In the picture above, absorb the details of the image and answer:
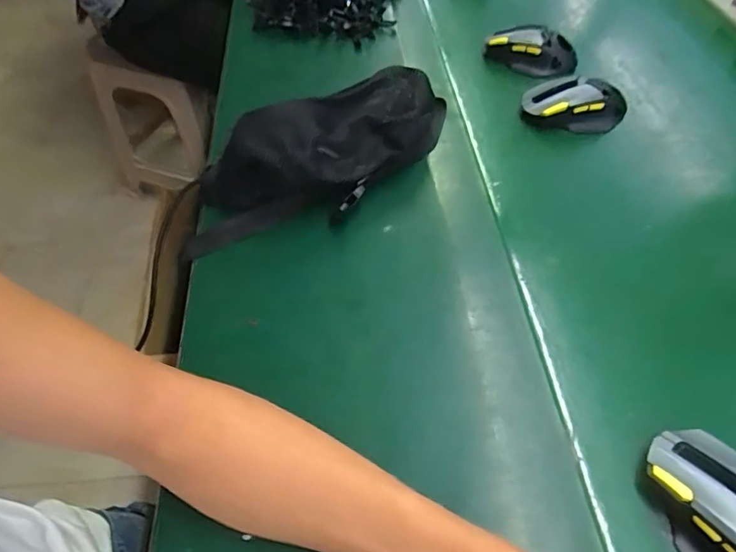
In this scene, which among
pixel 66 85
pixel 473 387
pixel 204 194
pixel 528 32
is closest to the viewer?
pixel 473 387

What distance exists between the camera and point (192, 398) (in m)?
0.319

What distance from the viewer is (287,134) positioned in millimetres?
476

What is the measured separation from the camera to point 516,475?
355mm

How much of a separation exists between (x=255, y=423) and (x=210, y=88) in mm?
948

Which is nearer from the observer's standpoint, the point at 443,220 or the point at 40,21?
the point at 443,220

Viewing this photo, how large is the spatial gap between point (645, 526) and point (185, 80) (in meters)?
1.123

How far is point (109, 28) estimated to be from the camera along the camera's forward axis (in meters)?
1.059

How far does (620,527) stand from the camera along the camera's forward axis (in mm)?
346

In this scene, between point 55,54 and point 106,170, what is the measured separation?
0.505m

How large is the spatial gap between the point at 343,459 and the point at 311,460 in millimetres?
21

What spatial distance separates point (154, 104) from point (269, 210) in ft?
4.349

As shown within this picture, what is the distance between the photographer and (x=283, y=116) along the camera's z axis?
49.4 centimetres

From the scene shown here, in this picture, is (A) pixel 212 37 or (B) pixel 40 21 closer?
(A) pixel 212 37

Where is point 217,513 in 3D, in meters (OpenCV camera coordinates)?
(-0.098, 0.153, 0.320)

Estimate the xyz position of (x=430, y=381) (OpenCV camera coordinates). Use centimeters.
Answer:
(4.9, 8.3, 40.0)

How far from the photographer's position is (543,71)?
2.106 ft

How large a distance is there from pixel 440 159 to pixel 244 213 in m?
0.220

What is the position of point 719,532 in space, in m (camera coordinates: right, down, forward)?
(0.211, 0.154, 0.312)

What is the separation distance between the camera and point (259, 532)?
1.044ft

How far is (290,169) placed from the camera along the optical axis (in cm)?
47.2

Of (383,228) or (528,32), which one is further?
(528,32)

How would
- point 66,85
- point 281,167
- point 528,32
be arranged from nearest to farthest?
point 281,167 → point 528,32 → point 66,85
